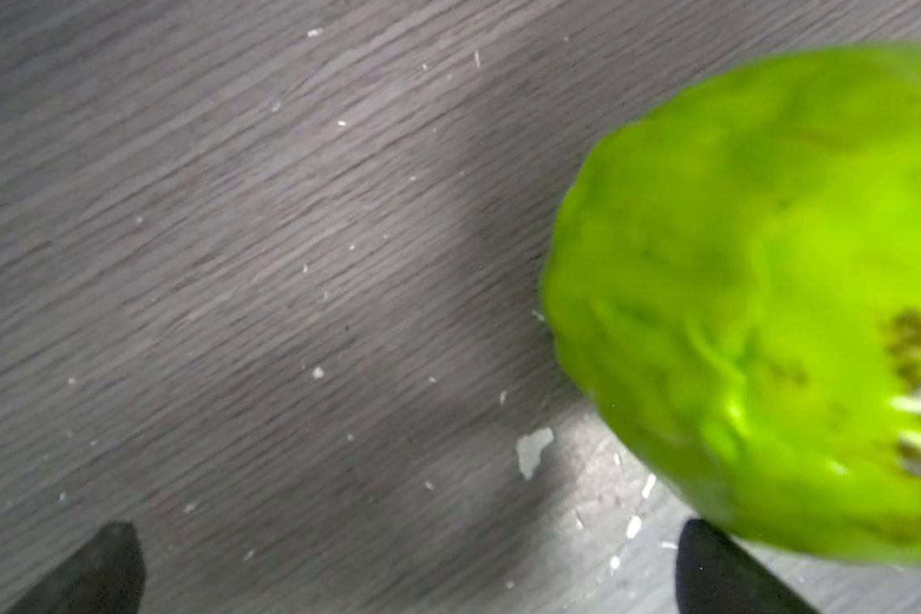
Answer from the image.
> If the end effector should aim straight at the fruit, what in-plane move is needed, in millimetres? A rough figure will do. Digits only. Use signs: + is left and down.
(-47, -56)
